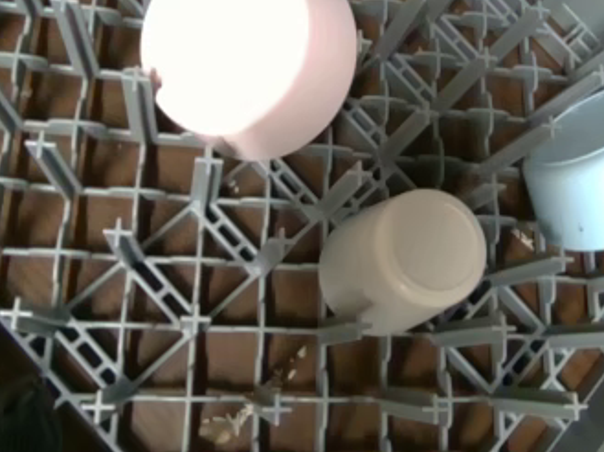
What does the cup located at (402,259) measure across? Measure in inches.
About 2.3 inches
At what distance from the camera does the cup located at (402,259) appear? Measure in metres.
About 0.274 metres
